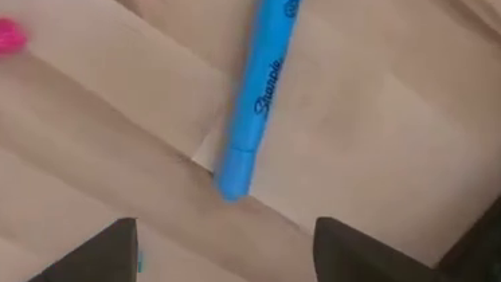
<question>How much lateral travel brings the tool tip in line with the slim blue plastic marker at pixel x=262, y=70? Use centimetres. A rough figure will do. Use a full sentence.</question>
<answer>The arm's lateral step to align the jaws with the slim blue plastic marker at pixel x=262, y=70 is 2 centimetres to the right.</answer>
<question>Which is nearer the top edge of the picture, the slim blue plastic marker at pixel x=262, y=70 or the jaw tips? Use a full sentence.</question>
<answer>The slim blue plastic marker at pixel x=262, y=70 is nearer the top of the picture than the jaw tips.</answer>
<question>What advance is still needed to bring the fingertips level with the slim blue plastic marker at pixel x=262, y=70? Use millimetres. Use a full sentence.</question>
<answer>Ignoring sideways offset, the slim blue plastic marker at pixel x=262, y=70 is ahead of the fingertips along the gripper's pointing direction by 107 millimetres.</answer>
